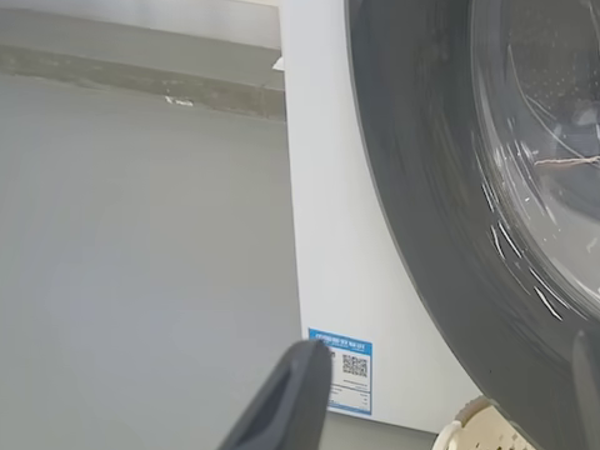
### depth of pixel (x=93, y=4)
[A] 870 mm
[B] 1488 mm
B

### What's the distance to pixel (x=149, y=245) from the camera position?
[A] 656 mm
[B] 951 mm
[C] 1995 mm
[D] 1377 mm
B

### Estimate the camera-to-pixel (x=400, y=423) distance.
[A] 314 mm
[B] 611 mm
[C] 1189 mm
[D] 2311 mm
B

